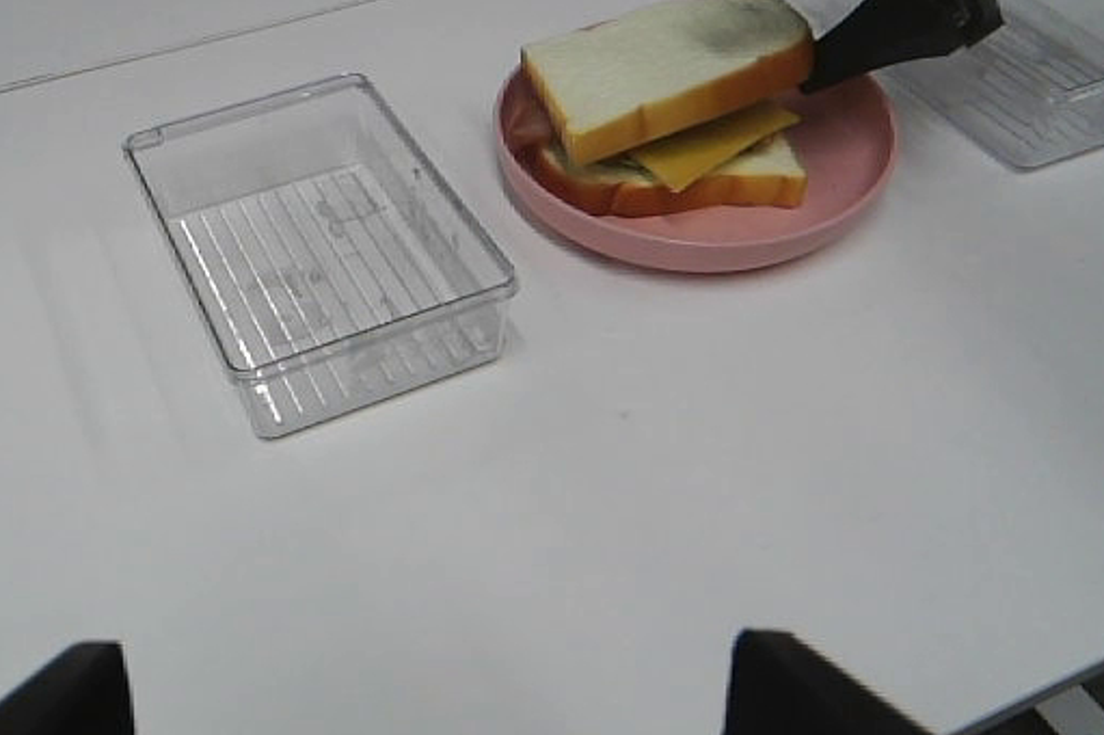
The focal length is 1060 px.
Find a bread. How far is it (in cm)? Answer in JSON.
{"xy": [623, 83], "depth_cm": 54.6}
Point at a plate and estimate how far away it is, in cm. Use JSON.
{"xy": [847, 137], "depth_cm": 57.7}
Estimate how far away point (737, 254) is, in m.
0.513
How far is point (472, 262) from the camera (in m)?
0.502
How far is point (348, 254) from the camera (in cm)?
55.3
